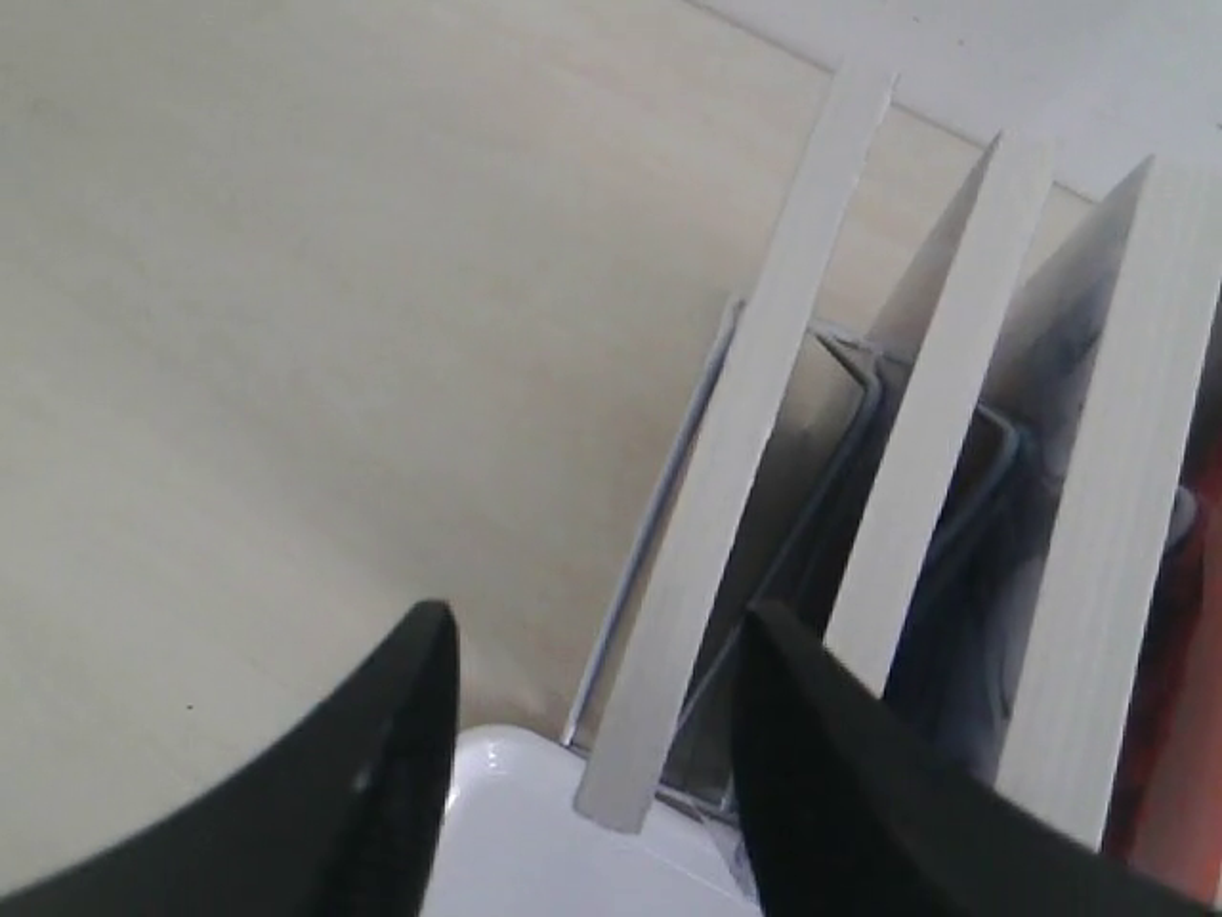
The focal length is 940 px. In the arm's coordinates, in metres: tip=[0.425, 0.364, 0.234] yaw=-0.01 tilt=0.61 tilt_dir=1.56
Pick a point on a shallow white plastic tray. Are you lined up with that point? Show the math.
Shallow white plastic tray: at (554, 841)
Where the gripper would land if it went straight down: (600, 669)
Gap right in the picture ≈ -0.011 m
Gap up in the picture ≈ -0.058 m
Picture right, in the arm's axes = (cos(yaw), sin(yaw)) = (cos(-0.01), sin(-0.01)) = (1.000, -0.010)
Picture up, in the arm's axes = (-sin(yaw), cos(yaw)) = (0.010, 1.000)
Move = gap right × picture right + gap up × picture up = -0.011 × (1.000, -0.010) + (-0.058) × (0.010, 1.000) = (-0.012, -0.058) m
Target = tip + move = (0.425, 0.364) + (-0.012, -0.058) = (0.413, 0.306) m
Distance to move = √((-0.012)² + (-0.058)²) = 0.059 m
Lined up (within 0.02 m)? 0.059 ≥ 0.02, so no
